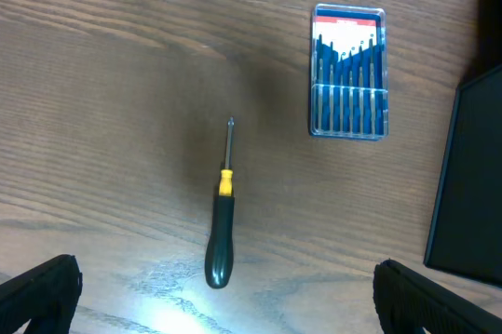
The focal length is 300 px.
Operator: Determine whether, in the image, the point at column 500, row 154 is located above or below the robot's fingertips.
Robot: above
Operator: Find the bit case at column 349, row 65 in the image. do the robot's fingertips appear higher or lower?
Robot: lower
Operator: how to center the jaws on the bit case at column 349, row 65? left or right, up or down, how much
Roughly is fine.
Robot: right 12 centimetres, up 3 centimetres
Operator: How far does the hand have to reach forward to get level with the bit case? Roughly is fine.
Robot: approx. 24 centimetres
